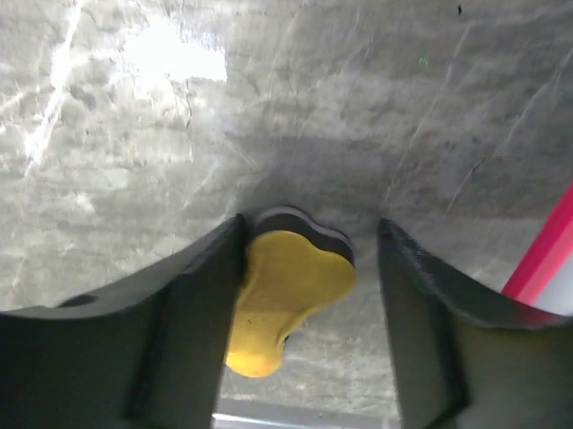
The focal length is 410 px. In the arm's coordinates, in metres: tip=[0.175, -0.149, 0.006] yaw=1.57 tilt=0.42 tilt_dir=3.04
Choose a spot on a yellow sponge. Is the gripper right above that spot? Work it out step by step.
Yellow sponge: pixel (301, 270)
Spot straight below the gripper: (310, 227)
Offset right in the picture ≈ -0.003 m
Offset up in the picture ≈ -0.007 m
Picture right, in the arm's axes = (cos(yaw), sin(yaw)) = (cos(1.57), sin(1.57)) = (0.001, 1.000)
Picture up, in the arm's axes = (-sin(yaw), cos(yaw)) = (-1.000, 0.001)
Move = offset right · picture right + offset up · picture up = -0.003 · (0.001, 1.000) + (-0.007) · (-1.000, 0.001) = (0.007, -0.003) m
Goal = tip + move = (0.175, -0.149) + (0.007, -0.003) = (0.182, -0.152) m
Distance to move = √(0.007² + (-0.003)²) = 0.008 m
Lined up (within 0.02 m)? 0.008 < 0.02, so yes
